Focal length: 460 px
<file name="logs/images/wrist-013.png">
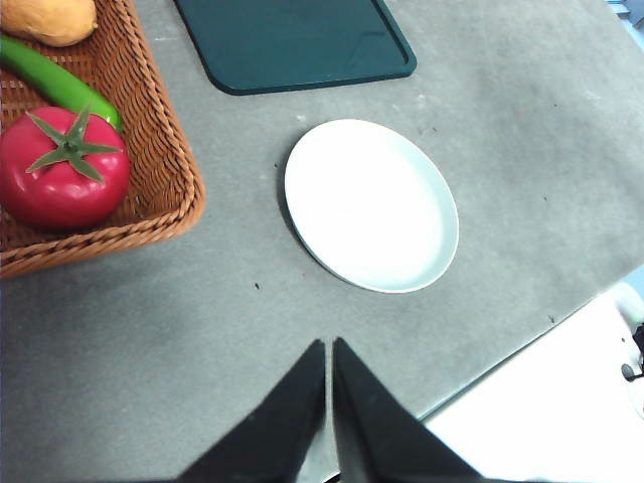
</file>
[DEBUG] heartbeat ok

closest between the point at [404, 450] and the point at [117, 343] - the point at [404, 450]
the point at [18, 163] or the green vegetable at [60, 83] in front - the point at [18, 163]
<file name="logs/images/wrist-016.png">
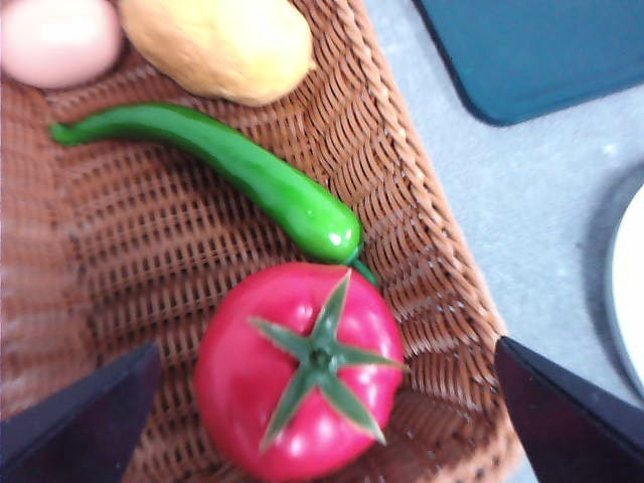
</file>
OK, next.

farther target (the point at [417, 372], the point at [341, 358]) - the point at [417, 372]
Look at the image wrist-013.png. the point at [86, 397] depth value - 29.6 centimeters
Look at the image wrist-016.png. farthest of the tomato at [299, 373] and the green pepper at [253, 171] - the green pepper
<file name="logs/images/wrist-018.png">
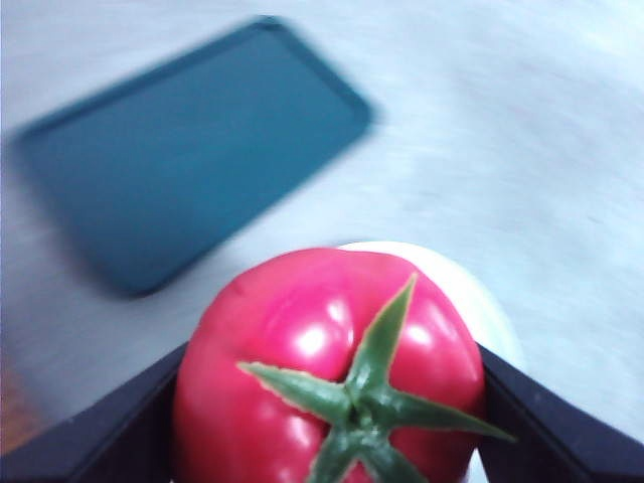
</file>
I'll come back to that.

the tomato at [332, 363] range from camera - 9.8 centimeters
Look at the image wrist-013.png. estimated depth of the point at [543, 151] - 61.7 centimeters
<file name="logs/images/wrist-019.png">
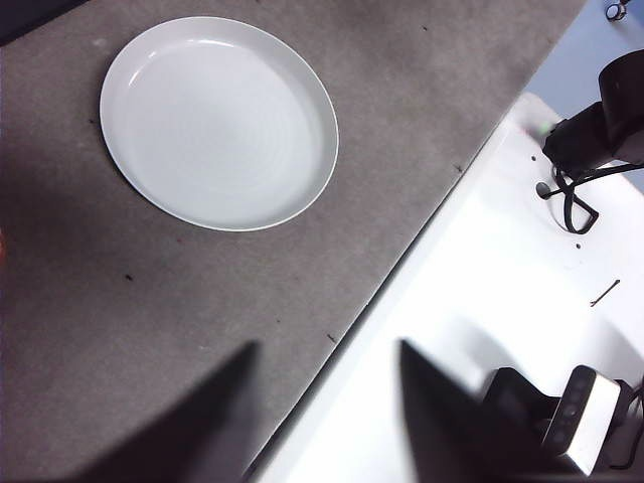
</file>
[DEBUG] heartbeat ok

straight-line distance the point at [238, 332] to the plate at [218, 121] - 17.3 centimeters
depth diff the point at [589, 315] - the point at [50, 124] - 13.9 centimeters
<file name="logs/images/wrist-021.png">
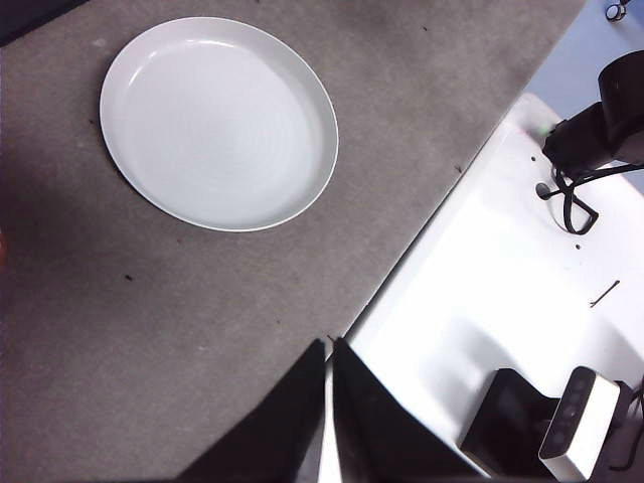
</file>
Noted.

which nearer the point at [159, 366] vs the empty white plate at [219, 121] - the point at [159, 366]
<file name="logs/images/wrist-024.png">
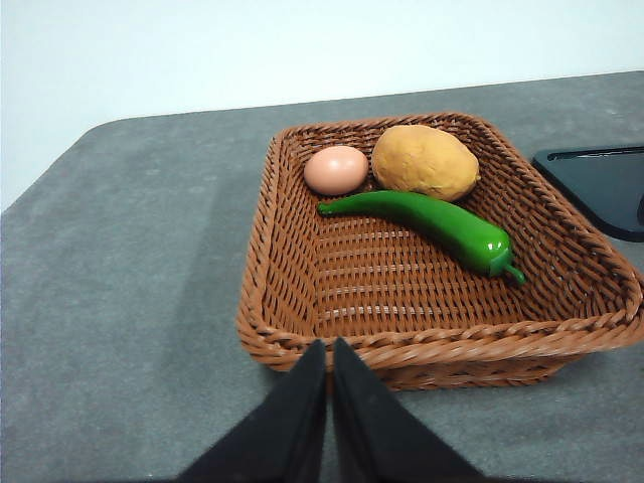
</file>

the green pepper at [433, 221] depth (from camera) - 32.6 centimeters
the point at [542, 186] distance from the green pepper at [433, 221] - 7.4 centimeters
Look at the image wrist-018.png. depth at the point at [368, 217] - 38.0 centimeters
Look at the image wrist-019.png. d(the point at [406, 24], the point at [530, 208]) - 23.6 centimeters
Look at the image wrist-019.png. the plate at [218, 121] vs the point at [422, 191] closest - the plate at [218, 121]
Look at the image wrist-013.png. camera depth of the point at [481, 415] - 40.8 centimeters
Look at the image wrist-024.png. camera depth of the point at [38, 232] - 41.8 centimeters
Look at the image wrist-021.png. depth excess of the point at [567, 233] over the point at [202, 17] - 11.3 centimeters
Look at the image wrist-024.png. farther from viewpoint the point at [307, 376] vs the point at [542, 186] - the point at [542, 186]
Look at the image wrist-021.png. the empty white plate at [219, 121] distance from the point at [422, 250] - 21.1 centimeters
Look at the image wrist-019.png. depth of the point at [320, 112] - 40.9 centimeters
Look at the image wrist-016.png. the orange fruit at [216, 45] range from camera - 20.4 centimeters
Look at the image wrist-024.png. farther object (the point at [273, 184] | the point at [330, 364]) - the point at [273, 184]
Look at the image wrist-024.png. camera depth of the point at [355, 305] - 29.7 centimeters
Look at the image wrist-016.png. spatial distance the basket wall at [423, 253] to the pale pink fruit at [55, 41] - 19.4 centimeters
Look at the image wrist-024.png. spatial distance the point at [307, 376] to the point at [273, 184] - 24.8 centimeters
